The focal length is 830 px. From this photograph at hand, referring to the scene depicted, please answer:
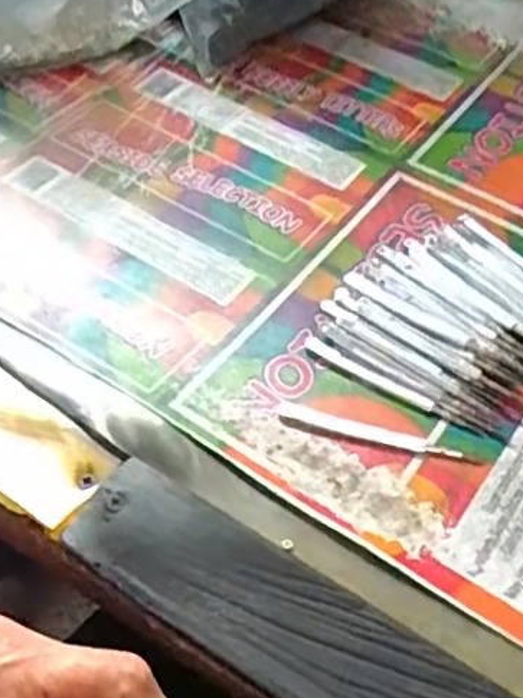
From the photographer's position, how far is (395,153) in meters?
0.508

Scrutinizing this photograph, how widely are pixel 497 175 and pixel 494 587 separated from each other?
0.864 feet

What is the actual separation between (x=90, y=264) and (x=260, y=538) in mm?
179

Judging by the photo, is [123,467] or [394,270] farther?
[394,270]

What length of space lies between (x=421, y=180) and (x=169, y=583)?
0.286 m

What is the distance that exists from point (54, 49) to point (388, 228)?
0.778ft

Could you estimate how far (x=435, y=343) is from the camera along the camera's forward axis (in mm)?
396

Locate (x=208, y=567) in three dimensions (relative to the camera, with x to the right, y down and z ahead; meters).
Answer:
(-0.021, 0.087, 0.320)

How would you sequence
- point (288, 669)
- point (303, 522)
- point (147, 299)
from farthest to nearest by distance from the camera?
point (147, 299), point (303, 522), point (288, 669)

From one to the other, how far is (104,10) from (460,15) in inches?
9.71

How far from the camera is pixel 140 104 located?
513 millimetres

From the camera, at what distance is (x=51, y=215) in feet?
1.504

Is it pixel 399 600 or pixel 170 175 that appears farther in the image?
pixel 170 175

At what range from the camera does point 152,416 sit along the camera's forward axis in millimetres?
368

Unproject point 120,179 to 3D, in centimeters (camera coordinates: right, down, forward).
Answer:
(-7.9, -9.3, 47.6)

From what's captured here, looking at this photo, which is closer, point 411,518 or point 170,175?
point 411,518

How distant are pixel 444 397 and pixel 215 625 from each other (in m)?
0.154

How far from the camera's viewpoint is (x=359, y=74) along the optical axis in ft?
1.787

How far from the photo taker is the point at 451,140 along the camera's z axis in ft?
1.701

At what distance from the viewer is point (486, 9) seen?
23.62 inches

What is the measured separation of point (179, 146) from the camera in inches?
19.37

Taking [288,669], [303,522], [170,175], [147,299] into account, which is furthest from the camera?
[170,175]

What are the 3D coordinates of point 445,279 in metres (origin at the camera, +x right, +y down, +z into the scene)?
(0.094, -0.035, 0.426)
